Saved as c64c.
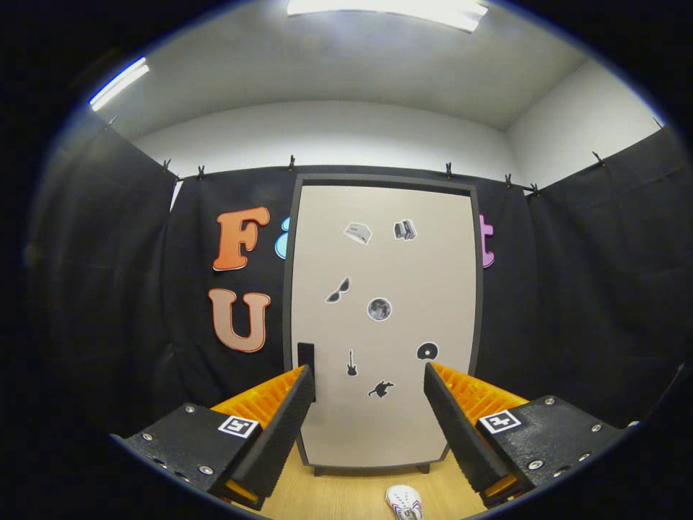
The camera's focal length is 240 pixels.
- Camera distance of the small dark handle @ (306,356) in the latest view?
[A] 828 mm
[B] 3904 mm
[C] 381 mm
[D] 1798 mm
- C
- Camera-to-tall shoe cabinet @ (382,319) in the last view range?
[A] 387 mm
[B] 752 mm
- A
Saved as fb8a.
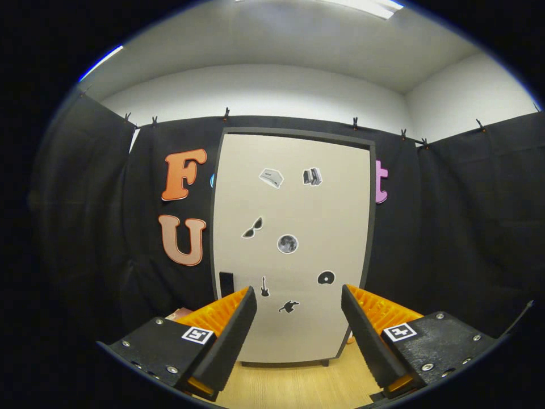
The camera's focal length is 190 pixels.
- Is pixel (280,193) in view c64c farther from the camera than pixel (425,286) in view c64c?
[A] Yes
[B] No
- A
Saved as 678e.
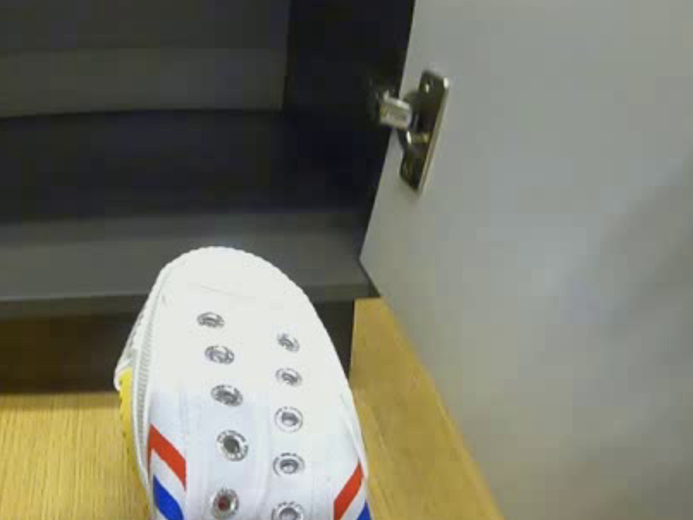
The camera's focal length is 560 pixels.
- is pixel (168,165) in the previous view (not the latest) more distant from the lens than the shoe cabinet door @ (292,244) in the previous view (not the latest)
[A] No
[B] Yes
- B
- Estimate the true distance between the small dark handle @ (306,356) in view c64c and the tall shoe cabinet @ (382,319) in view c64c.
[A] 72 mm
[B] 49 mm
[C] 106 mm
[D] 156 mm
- D
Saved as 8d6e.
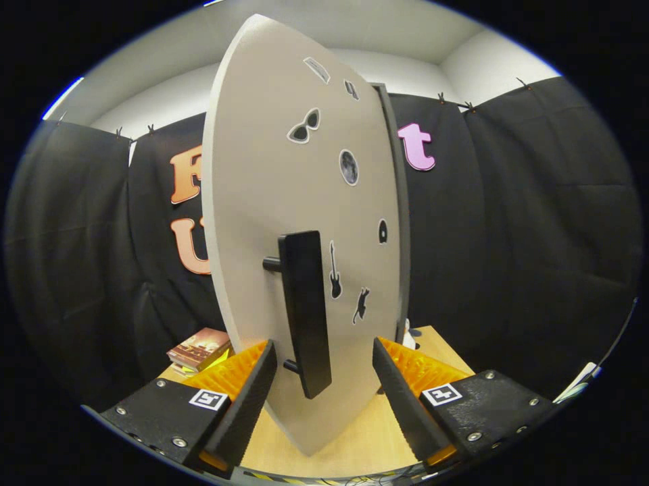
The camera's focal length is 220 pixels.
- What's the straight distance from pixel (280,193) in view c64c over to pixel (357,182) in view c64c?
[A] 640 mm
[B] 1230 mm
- A
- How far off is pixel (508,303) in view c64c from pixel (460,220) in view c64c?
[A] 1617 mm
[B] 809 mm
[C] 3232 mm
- B
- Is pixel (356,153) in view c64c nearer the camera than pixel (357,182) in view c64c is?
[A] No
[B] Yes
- A
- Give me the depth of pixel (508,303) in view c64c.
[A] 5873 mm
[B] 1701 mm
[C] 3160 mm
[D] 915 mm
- D
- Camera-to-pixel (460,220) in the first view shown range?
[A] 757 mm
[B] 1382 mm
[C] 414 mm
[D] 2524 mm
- C
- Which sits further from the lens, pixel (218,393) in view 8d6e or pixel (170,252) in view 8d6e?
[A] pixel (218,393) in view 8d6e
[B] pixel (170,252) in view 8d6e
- B
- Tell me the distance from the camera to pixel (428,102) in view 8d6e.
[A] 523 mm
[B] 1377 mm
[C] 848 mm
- C
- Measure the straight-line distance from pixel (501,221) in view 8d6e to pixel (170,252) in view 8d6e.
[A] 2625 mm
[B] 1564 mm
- B
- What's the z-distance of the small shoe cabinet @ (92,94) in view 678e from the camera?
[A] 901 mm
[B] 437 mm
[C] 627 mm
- B
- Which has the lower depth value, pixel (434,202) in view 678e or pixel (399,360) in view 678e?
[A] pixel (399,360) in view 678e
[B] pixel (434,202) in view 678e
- B
